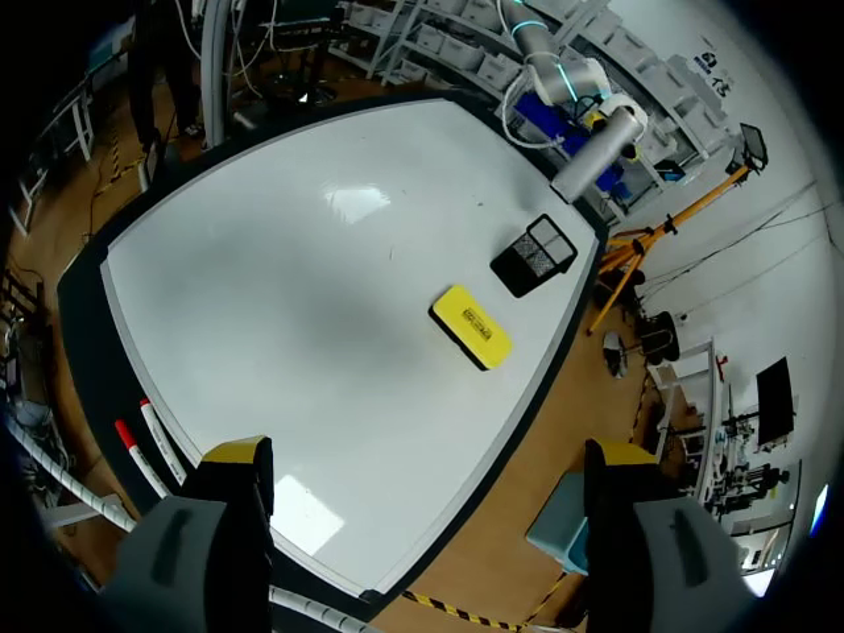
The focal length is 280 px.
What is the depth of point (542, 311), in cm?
43.0
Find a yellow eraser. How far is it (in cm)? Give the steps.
Position in the image: (455, 310)
Edges: (442, 295), (501, 360)
Size in the image = √((501 - 442)² + (360 - 295)²) = 88 px
True size ≈ 10.8 cm
Distance = focal length × true size / size in the image = 280 × 10.8 / 88 = 34.4 cm
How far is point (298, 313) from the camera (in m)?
0.28
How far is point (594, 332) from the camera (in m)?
1.75
